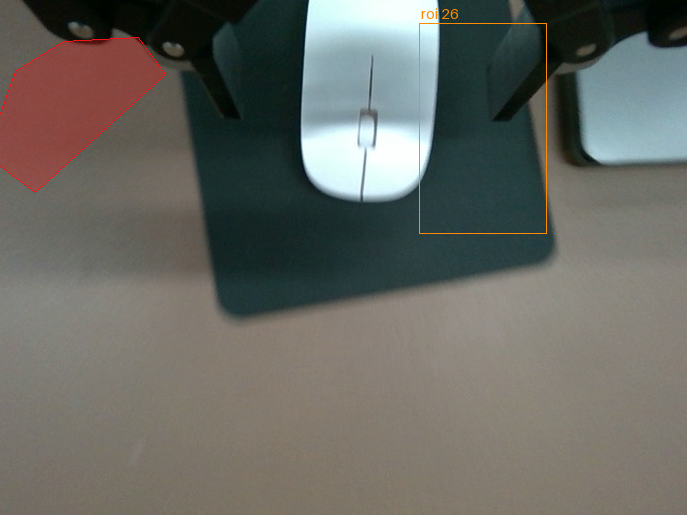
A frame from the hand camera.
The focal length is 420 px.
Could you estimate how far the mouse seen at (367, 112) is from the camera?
Maybe 181 mm.
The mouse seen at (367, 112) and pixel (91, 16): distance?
112 mm or so.
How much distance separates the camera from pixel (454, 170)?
Somewhere near 203 mm.
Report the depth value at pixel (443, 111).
Close to 204 mm.
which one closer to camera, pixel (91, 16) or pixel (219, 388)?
Pixel (91, 16) is the nearer one.
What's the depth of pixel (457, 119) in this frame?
Close to 204 mm.
